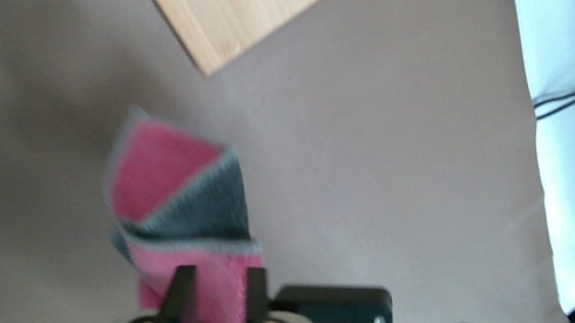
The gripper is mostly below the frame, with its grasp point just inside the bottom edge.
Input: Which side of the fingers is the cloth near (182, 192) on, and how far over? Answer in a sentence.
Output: The lateral move that lines the hand up with the cloth near (182, 192) is 1.4 centimetres left.
